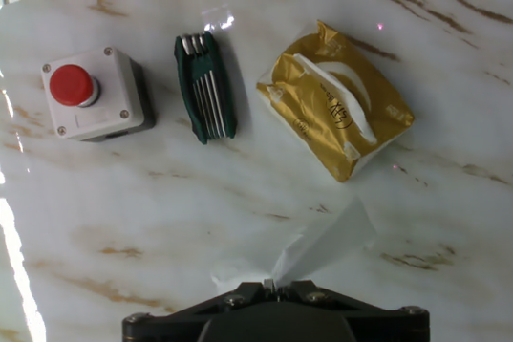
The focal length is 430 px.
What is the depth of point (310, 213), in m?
0.445
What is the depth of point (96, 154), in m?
0.450
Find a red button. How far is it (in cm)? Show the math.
Location: (89, 91)
Edges: (55, 70), (86, 100)
Size in pixels = √((86 - 55)² + (100 - 70)²) = 43 px
Actual size ≈ 3.5 cm
Depth = focal length · actual size / size in pixels = 430 · 3.5 / 43 = 35.0 cm
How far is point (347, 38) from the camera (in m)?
0.444
